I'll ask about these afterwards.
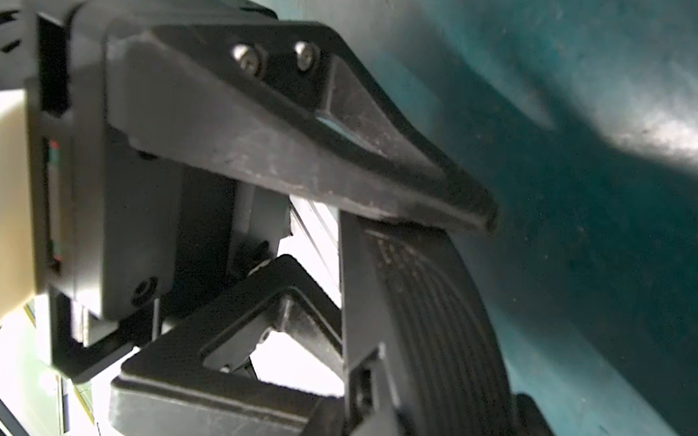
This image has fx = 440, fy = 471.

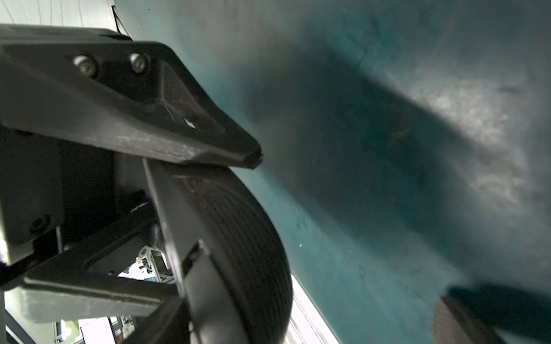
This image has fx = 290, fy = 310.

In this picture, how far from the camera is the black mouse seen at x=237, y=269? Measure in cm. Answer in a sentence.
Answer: From the viewpoint of this photo, the black mouse seen at x=237, y=269 is 7.8cm away.
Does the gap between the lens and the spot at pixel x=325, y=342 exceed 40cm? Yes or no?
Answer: No.
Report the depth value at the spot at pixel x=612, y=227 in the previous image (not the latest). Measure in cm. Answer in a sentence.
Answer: The spot at pixel x=612, y=227 in the previous image (not the latest) is at a depth of 8.7cm.
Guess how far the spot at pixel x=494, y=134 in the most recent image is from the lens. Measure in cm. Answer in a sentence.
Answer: From where the picture was taken, the spot at pixel x=494, y=134 in the most recent image is about 6.6cm away.
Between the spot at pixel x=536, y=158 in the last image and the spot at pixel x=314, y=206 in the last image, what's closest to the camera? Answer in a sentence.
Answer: Of the spot at pixel x=536, y=158 in the last image and the spot at pixel x=314, y=206 in the last image, nearest the camera position is the spot at pixel x=536, y=158 in the last image.
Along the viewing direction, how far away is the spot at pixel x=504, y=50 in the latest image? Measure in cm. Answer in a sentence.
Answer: The spot at pixel x=504, y=50 in the latest image lies at roughly 6.0cm from the camera.
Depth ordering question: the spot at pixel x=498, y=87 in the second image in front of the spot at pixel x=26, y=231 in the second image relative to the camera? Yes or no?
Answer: Yes.
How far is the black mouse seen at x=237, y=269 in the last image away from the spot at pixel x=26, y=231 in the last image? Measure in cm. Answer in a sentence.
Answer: The real-world distance between the black mouse seen at x=237, y=269 in the last image and the spot at pixel x=26, y=231 in the last image is approximately 9.2cm.
